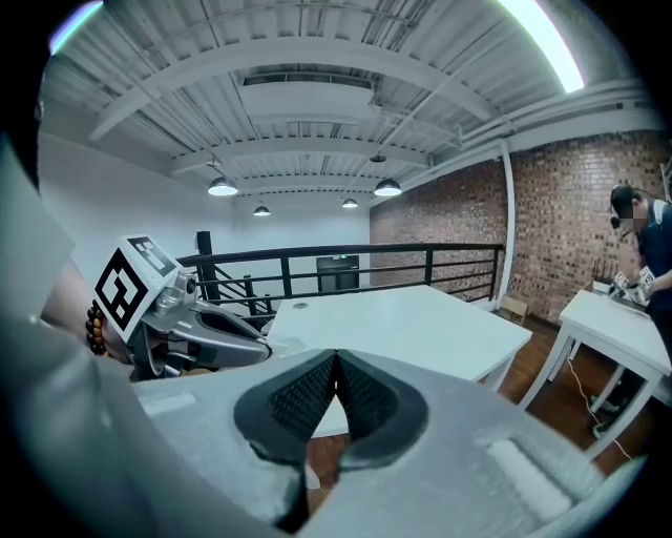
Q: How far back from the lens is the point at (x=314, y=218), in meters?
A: Close to 5.66 meters.
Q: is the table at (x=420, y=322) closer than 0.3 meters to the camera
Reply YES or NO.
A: NO
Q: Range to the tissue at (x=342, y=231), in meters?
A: I can't see the tissue here.
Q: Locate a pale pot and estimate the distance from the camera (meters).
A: I can't spot any pale pot.
